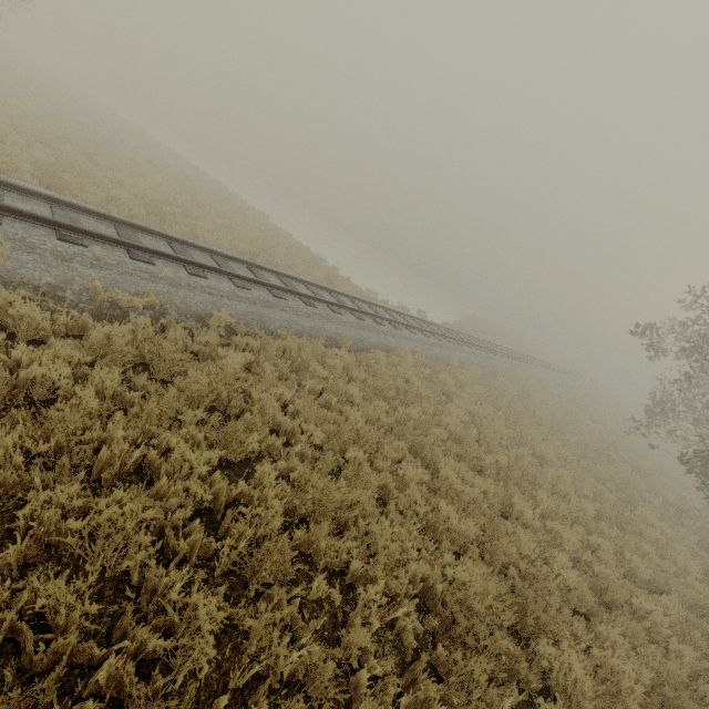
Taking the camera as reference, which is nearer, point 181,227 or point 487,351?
point 181,227

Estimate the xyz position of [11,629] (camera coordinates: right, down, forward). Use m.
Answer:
(-2.51, 2.01, 2.59)

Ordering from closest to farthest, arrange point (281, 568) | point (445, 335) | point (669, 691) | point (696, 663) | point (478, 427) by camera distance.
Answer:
point (281, 568) < point (669, 691) < point (696, 663) < point (478, 427) < point (445, 335)

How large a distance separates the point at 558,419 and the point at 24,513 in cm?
1903

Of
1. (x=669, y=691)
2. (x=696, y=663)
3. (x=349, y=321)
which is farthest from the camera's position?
(x=349, y=321)

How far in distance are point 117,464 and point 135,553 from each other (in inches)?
37.6

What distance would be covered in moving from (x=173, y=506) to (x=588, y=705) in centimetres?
497

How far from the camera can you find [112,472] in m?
3.82

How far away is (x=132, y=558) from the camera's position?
323cm

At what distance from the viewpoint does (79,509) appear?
3.35 meters

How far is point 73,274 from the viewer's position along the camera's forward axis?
6.26 m

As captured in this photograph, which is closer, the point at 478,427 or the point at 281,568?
the point at 281,568

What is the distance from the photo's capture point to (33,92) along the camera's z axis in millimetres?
20844

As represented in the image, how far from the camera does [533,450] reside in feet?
37.5

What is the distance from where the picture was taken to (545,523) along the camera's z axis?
7.32 m

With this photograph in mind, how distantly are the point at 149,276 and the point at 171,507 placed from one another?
218 inches

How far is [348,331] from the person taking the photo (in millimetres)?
11656

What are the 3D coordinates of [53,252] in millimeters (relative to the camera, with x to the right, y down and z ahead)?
(-5445, -1855, 6418)

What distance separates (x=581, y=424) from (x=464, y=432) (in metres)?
14.6

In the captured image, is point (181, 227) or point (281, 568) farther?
point (181, 227)

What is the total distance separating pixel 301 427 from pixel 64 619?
148 inches

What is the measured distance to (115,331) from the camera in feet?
18.1

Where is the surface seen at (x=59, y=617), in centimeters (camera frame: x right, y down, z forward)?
(-215, 191, 258)
